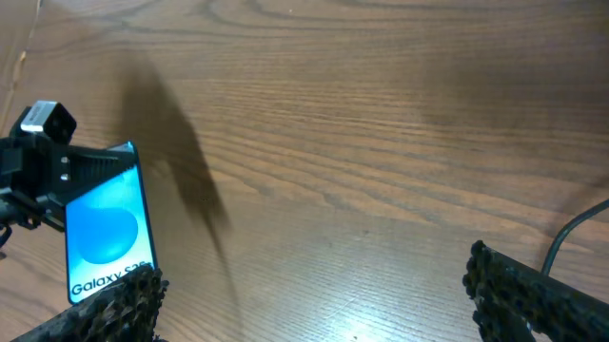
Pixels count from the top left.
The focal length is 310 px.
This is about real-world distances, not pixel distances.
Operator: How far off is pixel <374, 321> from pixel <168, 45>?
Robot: about 45.9 cm
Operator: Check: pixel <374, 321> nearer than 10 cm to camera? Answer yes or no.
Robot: no
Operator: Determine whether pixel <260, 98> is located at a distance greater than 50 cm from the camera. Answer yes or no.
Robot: no
